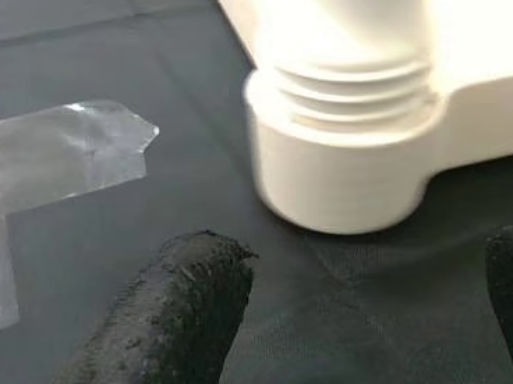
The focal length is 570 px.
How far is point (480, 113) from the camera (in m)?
0.17
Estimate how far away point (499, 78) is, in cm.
16.5
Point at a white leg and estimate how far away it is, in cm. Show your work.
Position in the image: (347, 112)
Edges: (258, 51), (430, 51)
Span in the image = 430 - 258 = 172 px
Physical span: about 4.3 cm
Depth = focal length * physical span / span in the image = 570 * 4.3 / 172 = 14.2 cm
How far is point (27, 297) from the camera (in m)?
0.15
